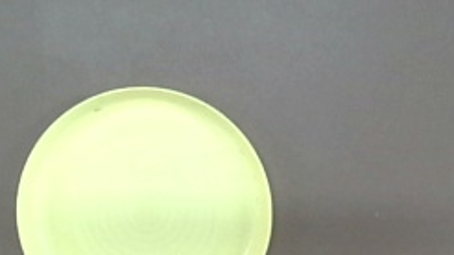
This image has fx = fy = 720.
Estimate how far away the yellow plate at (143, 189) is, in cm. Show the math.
True size: about 18.6 cm
Edge pixels: (17, 212), (270, 212)
Apparent size = 270 - 17 = 253 px
Distance = focal length * true size / apparent size = 720 * 18.6 / 253 = 52.9 cm
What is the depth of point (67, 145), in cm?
52.4
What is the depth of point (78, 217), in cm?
53.3
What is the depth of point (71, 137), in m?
0.523
